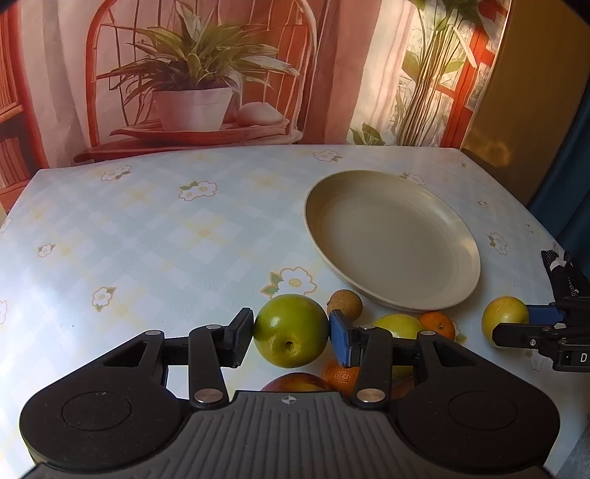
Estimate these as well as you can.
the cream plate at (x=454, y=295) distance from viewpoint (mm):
232
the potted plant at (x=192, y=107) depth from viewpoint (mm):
420
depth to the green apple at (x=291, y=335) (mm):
140
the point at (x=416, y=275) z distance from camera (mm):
260
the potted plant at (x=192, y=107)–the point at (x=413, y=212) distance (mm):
398
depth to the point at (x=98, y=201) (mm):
282
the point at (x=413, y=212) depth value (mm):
322
